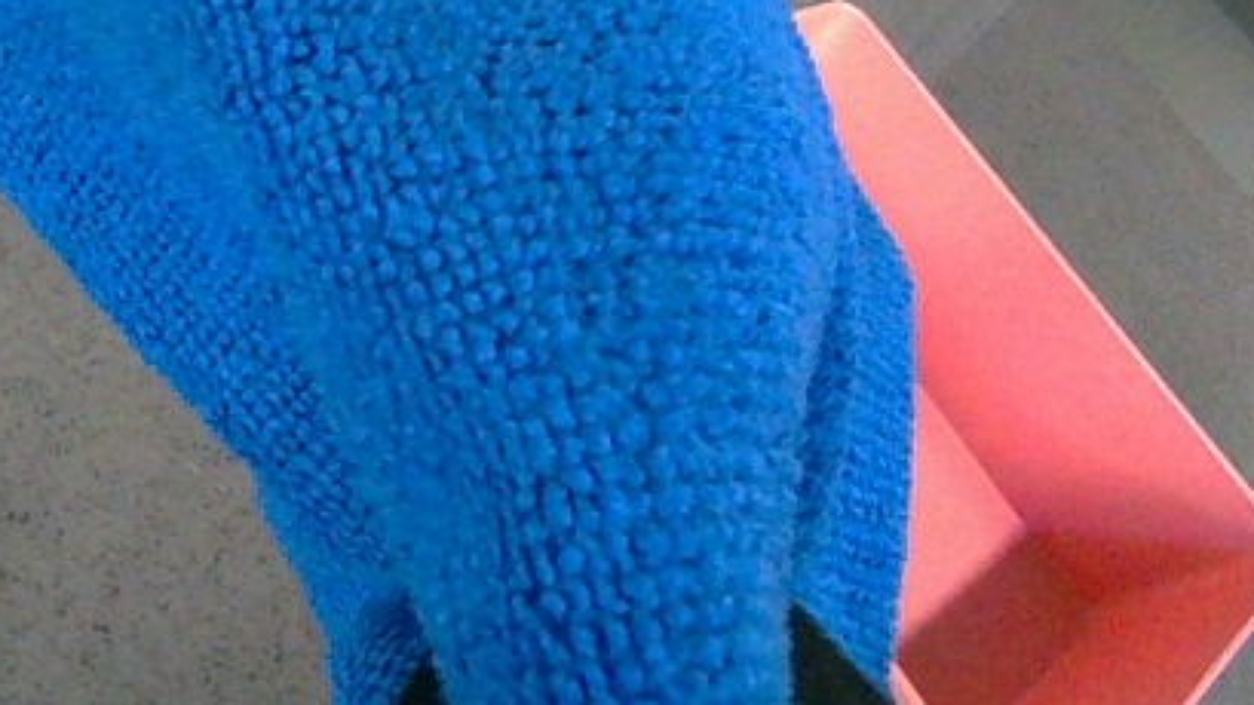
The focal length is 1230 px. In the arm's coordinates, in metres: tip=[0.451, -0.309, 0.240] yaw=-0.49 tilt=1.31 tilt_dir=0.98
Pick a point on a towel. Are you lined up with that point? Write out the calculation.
Towel: pixel (347, 7)
Going straight down, the gripper lands at: (592, 566)
Error right in the image: about -0.032 m
Error up in the image: about 0.024 m
Image right, in the arm's axes = (cos(yaw), sin(yaw)) = (cos(-0.49), sin(-0.49)) = (0.882, -0.471)
Image up, in the arm's axes = (-sin(yaw), cos(yaw)) = (0.471, 0.882)
Move = error right * image right + error up * image up = -0.032 * (0.882, -0.471) + 0.024 * (0.471, 0.882) = (-0.017, 0.036) m
Target = tip + move = (0.451, -0.309) + (-0.017, 0.036) = (0.434, -0.273) m
Length of the move = sqrt((-0.017)^2 + 0.036^2) = 0.040 m
Lined up (within 0.02 m)? 0.040 >= 0.02, so no
